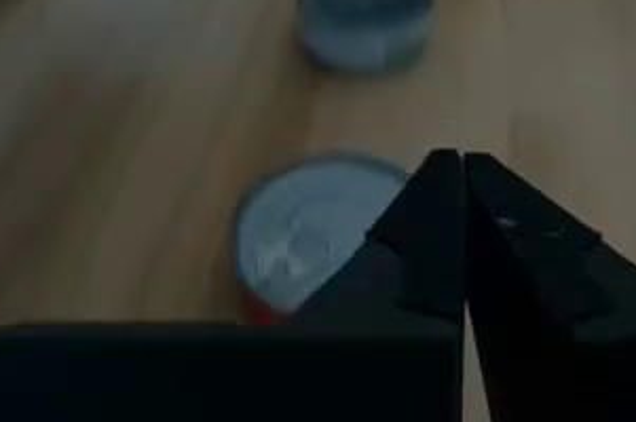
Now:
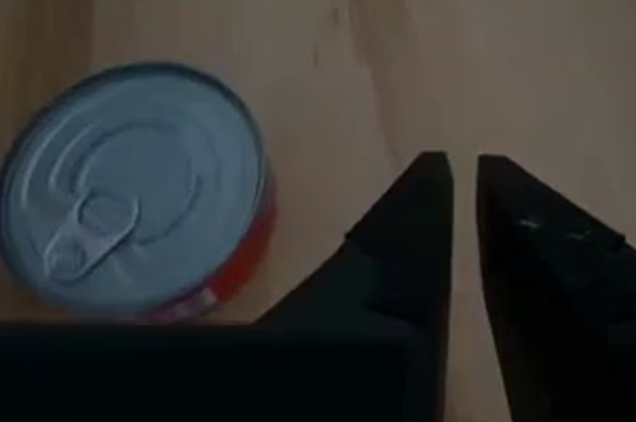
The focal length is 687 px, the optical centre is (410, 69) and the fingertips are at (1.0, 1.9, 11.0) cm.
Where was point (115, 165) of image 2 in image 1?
[320, 219]
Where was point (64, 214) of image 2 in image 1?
[278, 240]
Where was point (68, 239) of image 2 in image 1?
[277, 258]
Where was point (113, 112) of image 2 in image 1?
[320, 188]
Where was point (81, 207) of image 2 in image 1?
[291, 240]
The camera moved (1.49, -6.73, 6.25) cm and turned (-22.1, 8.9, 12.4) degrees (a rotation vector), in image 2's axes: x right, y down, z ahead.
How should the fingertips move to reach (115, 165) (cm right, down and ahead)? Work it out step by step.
Match in image 1: (320, 219)
Lens distortion: small
With the camera's turn undone = (320, 219) rotated by (22.1, -8.9, -12.4) degrees = (216, -19)
Parallax in y = -19 − 165 = -184 px
Pixels from centre = -19 − 69 = -88 px
Depth = (focal length × move down − pixels from centre × move ahead) ÷ parallax = (687 × (-6.73) − (-88) × 6.25) ÷ (-184) = (-4623.51 − (-550)) ÷ (-184) = -4073.51 ÷ (-184) = 22.1 cm
Right of the camera = (x − centre x) × depth ÷ focal length = (115 − 410) × 22.1 ÷ 687 = -9.5 cm
Down from the camera = (y − centre y) × depth ÷ focal length = (165 − 69) × 22.1 ÷ 687 = 3.1 cm
From the fingertips = (right, down, depth) − fingertips = (-9.5, 3.1, 22.1) − (1.0, 1.9, 11.0) = (-10.5, 1.2, 11.1) cm
Between the fingers? no
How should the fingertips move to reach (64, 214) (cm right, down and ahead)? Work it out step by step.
Match in image 1: (278, 240)
Lens distortion: small
With the camera's turn undone = (278, 240) rotated by (22.1, -8.9, -12.4) degrees = (180, 10)
Parallax in y = 10 − 214 = -204 px
Pixels from centre = 10 − 69 = -59 px
Depth = (focal length × move down − pixels from centre × move ahead) ÷ parallax = (687 × (-6.73) − (-59) × 6.25) ÷ (-204) = (-4623.51 − (-368.75)) ÷ (-204) = -4254.76 ÷ (-204) = 20.9 cm
Right of the camera = (x − centre x) × depth ÷ focal length = (64 − 410) × 20.9 ÷ 687 = -10.5 cm
Down from the camera = (y − centre y) × depth ÷ focal length = (214 − 69) × 20.9 ÷ 687 = 4.4 cm
From the fingertips = (right, down, depth) − fingertips = (-10.5, 4.4, 20.9) − (1.0, 1.9, 11.0) = (-11.5, 2.5, 9.9) cm
Between the fingers? no
